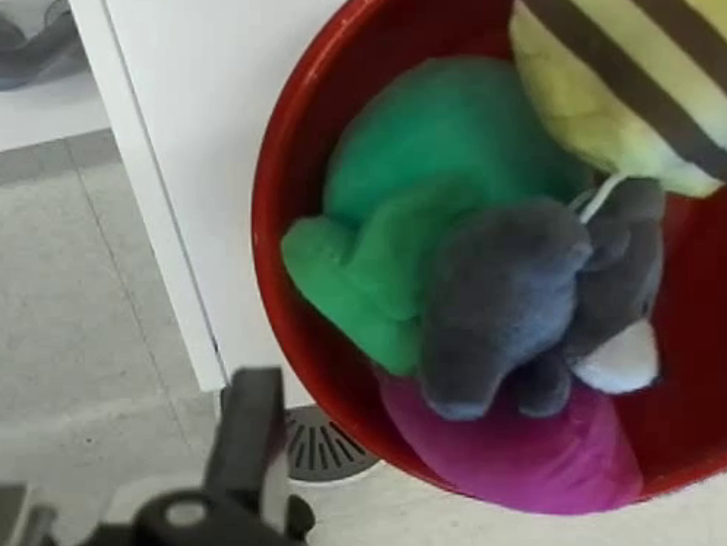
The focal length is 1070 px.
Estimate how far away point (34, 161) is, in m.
1.16
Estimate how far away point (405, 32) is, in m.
0.26
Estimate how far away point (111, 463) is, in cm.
131.5
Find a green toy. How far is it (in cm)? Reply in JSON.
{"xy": [448, 136], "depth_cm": 24.7}
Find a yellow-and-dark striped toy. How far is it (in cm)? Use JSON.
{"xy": [653, 50], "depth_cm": 19.7}
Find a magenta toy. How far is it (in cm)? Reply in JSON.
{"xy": [528, 453], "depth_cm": 24.8}
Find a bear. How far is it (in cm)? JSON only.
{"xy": [511, 293], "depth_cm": 21.7}
